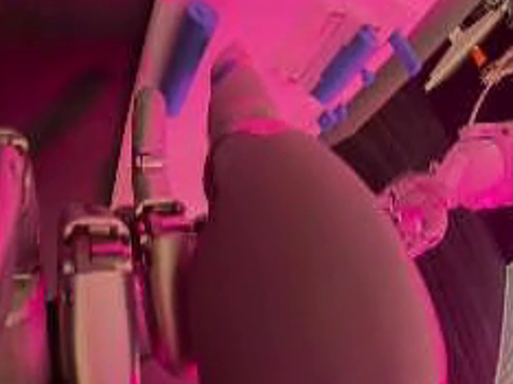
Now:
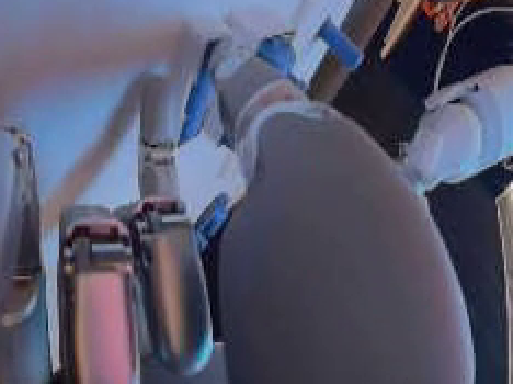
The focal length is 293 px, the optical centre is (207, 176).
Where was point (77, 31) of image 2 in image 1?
out of view
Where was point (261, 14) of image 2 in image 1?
[360, 6]
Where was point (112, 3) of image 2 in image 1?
out of view
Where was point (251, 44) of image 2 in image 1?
[356, 24]
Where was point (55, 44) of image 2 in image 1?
out of view
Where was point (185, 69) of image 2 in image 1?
[312, 24]
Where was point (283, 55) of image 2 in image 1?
[372, 40]
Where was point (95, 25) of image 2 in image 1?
out of view
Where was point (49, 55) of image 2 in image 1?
out of view
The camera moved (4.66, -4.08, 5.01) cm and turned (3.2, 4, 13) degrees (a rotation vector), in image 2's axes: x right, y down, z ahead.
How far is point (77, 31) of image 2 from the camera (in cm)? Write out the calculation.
Match in image 1: out of view, so can't triangulate
Estimated depth ≈ 8.3 cm
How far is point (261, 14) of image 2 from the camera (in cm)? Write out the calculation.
Match in image 1: (360, 6)
Lens distortion: too large to triangulate
Estimated depth ≈ 15.4 cm
